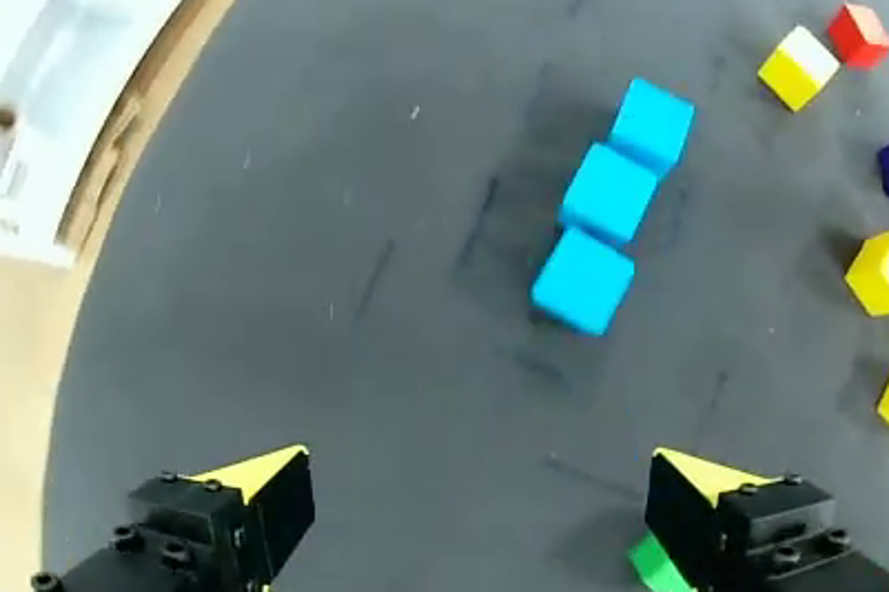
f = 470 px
The vertical direction in the picture that takes the end yellow cube at (799, 65) to the blue cube at (581, 284) is down.
Left/right direction to push the blue cube at (581, 284) to the end yellow cube at (799, 65): right.
